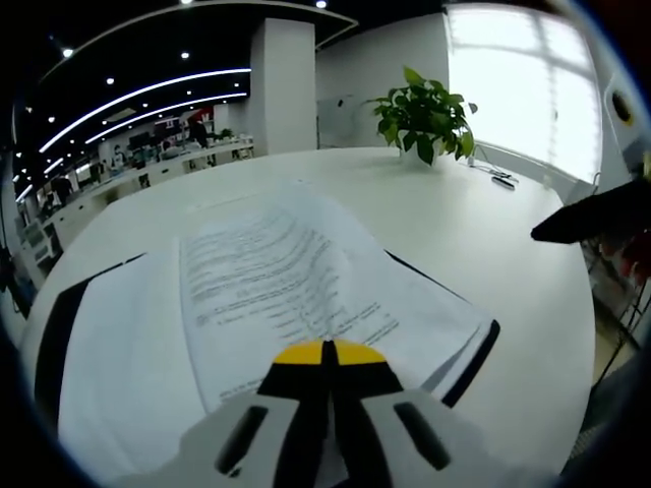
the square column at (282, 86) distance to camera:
213 centimetres
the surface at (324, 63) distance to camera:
283 centimetres
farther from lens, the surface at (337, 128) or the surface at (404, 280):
the surface at (337, 128)
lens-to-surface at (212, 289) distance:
16 centimetres
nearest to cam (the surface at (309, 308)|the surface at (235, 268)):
the surface at (309, 308)
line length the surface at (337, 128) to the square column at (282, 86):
120 centimetres
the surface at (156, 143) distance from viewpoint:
317 centimetres
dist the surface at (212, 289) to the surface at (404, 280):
16 centimetres
